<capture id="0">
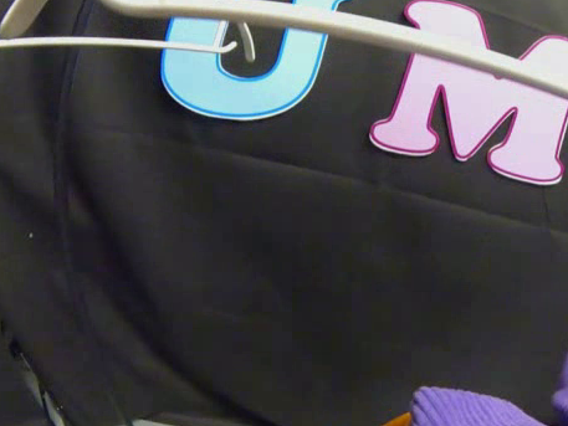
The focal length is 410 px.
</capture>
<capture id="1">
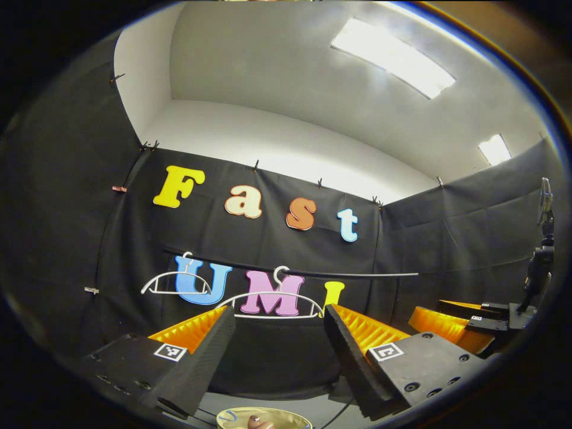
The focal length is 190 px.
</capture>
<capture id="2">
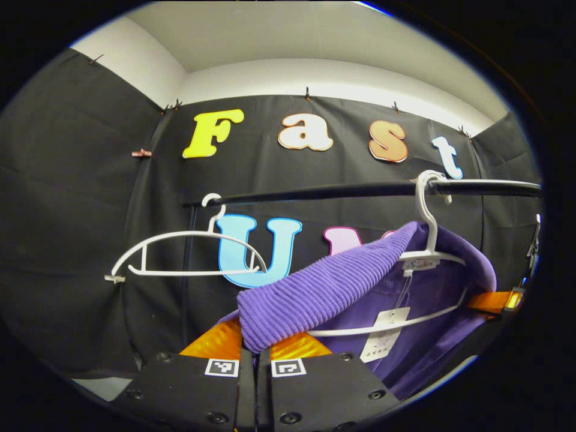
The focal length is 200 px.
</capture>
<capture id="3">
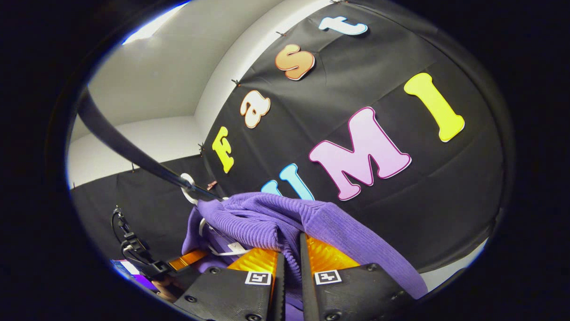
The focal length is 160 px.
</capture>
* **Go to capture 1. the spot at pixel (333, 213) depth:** 52 inches
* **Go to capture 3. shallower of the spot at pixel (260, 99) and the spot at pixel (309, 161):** the spot at pixel (309, 161)
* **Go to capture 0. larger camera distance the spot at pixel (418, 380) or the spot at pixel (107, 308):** the spot at pixel (107, 308)
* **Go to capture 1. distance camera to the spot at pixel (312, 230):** 48 inches
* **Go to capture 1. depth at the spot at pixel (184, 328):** 4 inches
